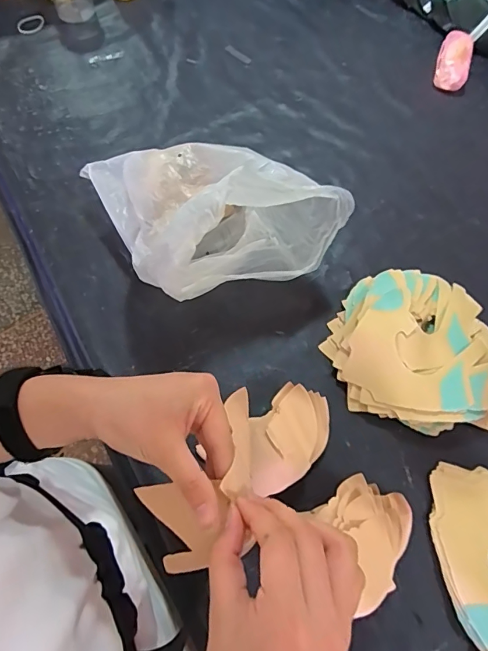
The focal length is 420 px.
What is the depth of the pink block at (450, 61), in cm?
82.1
